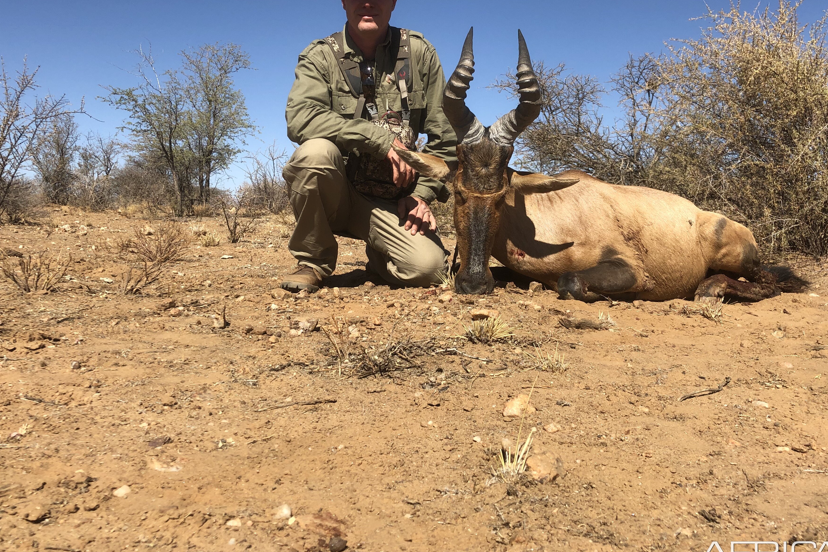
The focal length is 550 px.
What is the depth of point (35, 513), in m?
1.625
